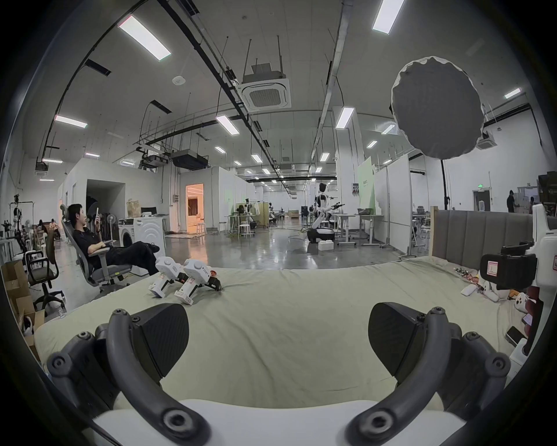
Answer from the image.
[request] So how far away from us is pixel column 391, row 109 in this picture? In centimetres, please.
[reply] 85.4 cm
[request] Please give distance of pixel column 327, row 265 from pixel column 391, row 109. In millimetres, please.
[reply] 2250 mm
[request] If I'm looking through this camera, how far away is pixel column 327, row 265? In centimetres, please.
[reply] 250.2 cm
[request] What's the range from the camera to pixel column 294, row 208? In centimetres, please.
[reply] 747.4 cm
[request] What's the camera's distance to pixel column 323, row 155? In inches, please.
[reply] 263.7 in
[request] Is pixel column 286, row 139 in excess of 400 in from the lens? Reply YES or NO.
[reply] NO
